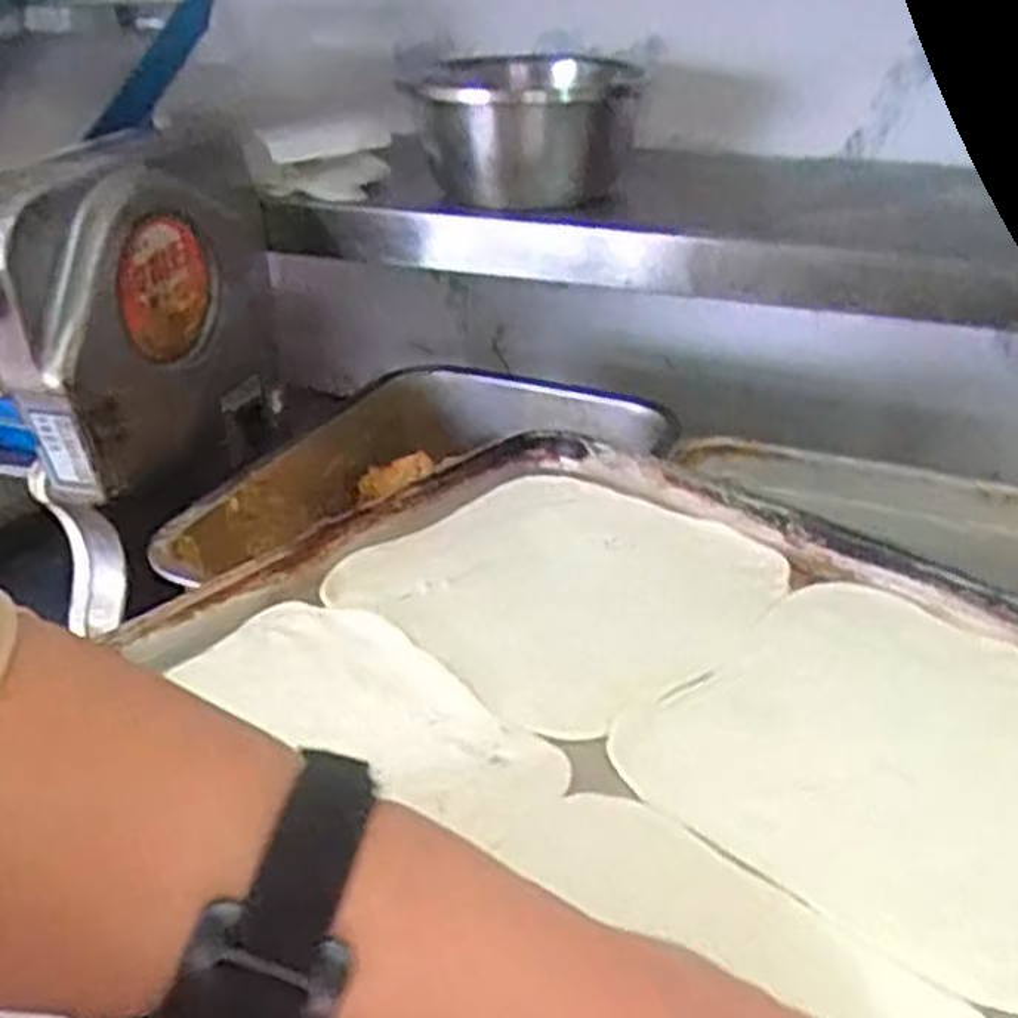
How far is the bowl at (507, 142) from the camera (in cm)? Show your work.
Opposite edges: (399, 85), (643, 85)
Actual size ≈ 19.5 cm
Size in the image = 643 - 399 = 244 px
Focal length ≈ 1070 px
Distance = focal length · actual size / size in the image = 1070 · 19.5 / 244 = 85.5 cm
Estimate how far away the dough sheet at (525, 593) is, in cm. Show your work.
Opposite edges: (321, 593), (787, 567)
Actual size ≈ 24.5 cm
Size in the image = √((787 - 321)² + (593 - 567)²) = 467 px
Distance = focal length · actual size / size in the image = 1070 · 24.5 / 467 = 56.1 cm
